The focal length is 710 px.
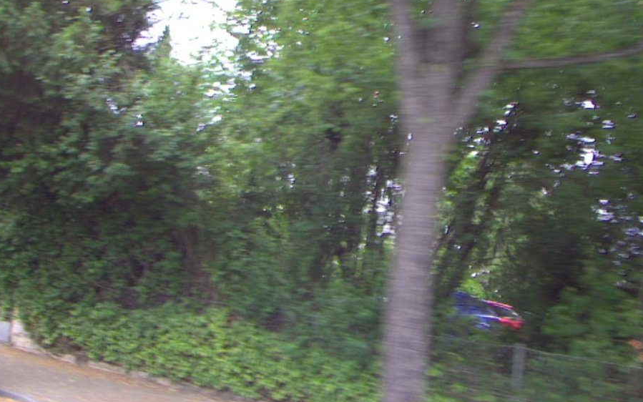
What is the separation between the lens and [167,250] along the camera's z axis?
961cm

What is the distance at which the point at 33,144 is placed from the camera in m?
9.10

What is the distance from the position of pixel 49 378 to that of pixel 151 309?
1589mm

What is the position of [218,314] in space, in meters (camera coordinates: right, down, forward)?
(-1.31, 1.38, 8.79)

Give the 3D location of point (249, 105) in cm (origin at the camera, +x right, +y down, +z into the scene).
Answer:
(-59, -73, 578)

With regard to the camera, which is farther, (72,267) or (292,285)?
(72,267)

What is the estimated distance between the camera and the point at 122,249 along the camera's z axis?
9469 millimetres

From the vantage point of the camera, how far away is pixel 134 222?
9.37m

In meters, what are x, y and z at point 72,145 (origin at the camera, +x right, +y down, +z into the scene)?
(-3.06, -0.65, 8.63)

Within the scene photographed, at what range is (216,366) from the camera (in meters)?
8.53

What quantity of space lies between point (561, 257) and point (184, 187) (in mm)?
5127

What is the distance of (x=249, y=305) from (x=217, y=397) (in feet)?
3.81

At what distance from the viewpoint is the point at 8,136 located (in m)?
9.47

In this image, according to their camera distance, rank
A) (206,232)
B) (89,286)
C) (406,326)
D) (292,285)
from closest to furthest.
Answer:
(406,326)
(292,285)
(206,232)
(89,286)

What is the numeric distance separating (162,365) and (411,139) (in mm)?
5847

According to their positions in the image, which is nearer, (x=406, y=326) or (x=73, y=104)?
(x=406, y=326)

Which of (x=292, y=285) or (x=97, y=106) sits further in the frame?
(x=292, y=285)

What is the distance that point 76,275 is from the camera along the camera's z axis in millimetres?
9905

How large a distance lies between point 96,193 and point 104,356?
2.27 meters

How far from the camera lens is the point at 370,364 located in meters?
7.66

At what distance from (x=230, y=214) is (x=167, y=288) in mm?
1344

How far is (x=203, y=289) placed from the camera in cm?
912

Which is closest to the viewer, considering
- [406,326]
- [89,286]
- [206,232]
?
[406,326]
